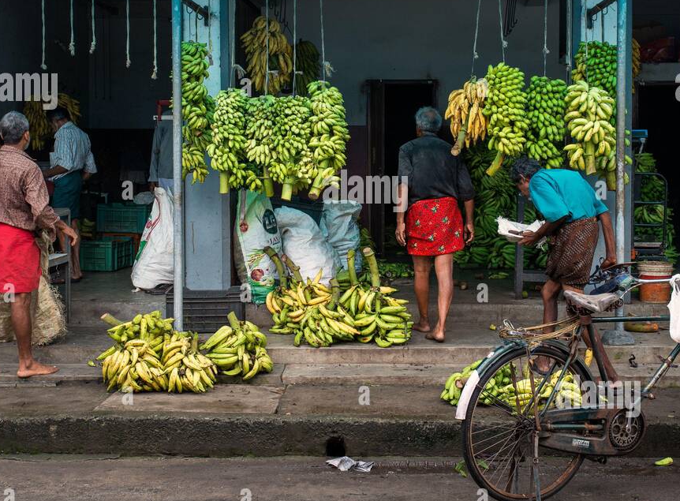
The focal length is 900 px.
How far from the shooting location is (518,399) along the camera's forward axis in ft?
15.1

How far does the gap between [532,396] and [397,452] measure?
1501 millimetres

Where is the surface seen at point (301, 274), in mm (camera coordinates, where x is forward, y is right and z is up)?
(8436, -355, -226)

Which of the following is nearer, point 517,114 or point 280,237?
point 517,114

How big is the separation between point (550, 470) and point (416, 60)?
741 centimetres

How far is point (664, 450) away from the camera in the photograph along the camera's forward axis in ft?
18.6

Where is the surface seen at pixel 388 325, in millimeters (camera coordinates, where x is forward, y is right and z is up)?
(7455, 401, -616)

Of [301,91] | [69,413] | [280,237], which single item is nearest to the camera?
[69,413]

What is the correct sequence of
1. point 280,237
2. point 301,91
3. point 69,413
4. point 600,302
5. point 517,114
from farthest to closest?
1. point 301,91
2. point 280,237
3. point 517,114
4. point 69,413
5. point 600,302

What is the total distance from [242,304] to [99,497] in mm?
3197

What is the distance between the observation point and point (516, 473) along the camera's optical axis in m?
4.61

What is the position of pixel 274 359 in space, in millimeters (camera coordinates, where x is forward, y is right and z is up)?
(7308, -522, -874)

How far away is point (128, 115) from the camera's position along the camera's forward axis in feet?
46.3

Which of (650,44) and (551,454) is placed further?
(650,44)

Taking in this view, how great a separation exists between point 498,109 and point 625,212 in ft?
5.03

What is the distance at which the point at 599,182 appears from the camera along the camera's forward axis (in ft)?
25.2

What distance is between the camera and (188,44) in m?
7.38

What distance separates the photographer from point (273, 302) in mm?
7979

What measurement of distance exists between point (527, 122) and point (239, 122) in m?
2.34

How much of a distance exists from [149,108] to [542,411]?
10699 mm

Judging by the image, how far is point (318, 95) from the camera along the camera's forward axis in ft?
24.2

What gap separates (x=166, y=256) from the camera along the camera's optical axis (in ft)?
28.7

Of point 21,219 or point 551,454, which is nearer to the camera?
point 551,454
